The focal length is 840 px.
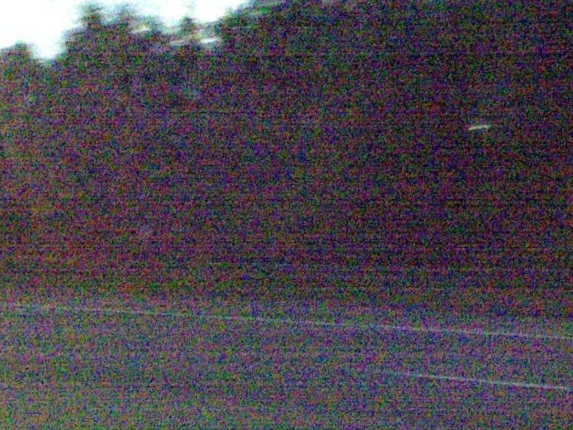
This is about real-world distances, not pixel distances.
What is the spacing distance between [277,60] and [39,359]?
3631cm

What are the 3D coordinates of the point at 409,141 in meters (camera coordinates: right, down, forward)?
(5.82, -3.38, 40.28)

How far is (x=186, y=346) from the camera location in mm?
11149

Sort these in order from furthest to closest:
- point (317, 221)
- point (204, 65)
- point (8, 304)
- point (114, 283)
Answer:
point (204, 65), point (317, 221), point (114, 283), point (8, 304)

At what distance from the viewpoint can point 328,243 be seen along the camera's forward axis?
112 ft

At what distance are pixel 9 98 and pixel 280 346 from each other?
49878mm

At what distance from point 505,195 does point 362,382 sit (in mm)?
21845

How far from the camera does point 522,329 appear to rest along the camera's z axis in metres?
13.2

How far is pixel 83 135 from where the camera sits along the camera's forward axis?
5001cm

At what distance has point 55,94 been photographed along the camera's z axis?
5344 cm

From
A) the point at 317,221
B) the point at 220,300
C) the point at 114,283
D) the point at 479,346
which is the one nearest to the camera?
the point at 479,346

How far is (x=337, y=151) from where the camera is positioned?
35.0 meters

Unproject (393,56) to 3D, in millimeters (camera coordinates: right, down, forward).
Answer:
(4824, -6865, 38062)

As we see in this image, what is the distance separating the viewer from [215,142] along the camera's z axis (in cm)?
4460

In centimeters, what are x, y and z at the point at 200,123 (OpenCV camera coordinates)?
(-479, -483, 4594)

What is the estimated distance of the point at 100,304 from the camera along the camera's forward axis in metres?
17.8

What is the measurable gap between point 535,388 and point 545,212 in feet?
68.1

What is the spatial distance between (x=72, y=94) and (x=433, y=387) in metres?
45.5

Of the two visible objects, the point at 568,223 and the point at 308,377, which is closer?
the point at 308,377

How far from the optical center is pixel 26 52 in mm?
58812

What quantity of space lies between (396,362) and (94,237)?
140ft

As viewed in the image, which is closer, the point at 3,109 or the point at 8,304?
the point at 8,304

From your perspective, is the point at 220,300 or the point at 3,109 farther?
the point at 3,109
